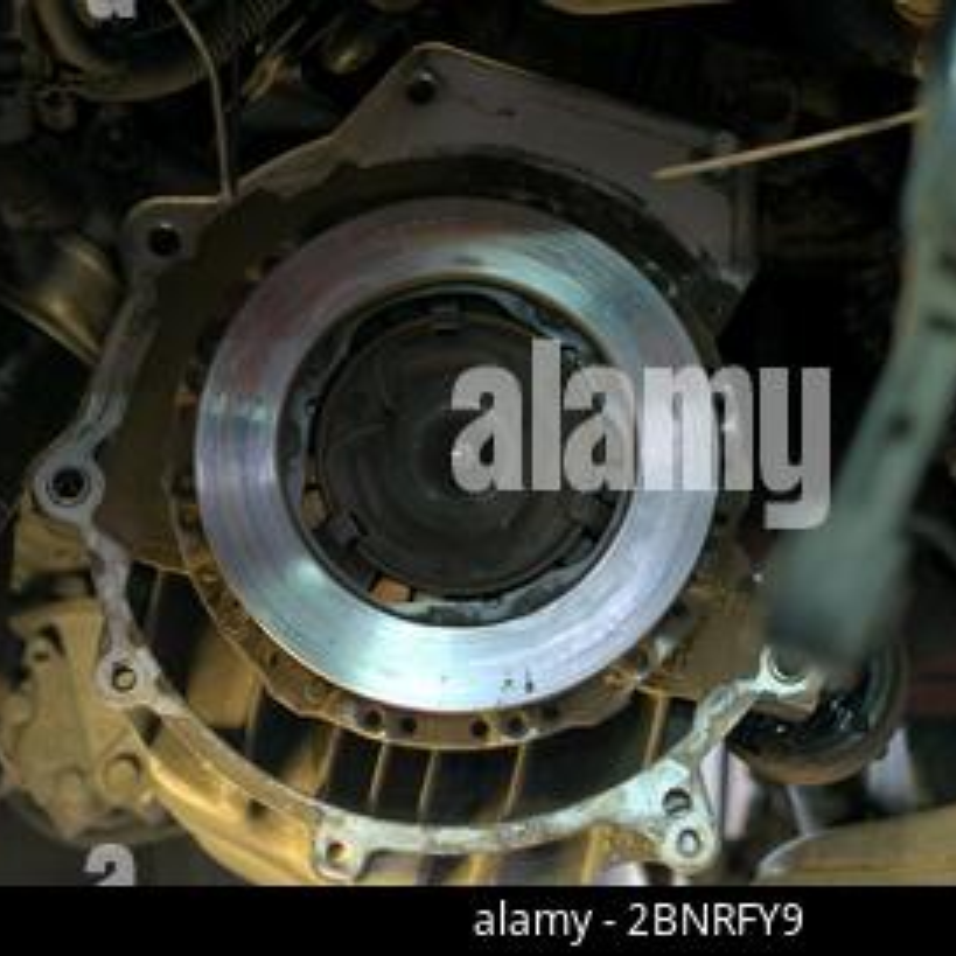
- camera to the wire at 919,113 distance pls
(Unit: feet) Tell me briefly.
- 5 ft, roughly.
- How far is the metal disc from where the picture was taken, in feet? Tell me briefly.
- Maybe 5 ft.
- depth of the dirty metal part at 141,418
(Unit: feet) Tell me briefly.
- Around 5 ft.
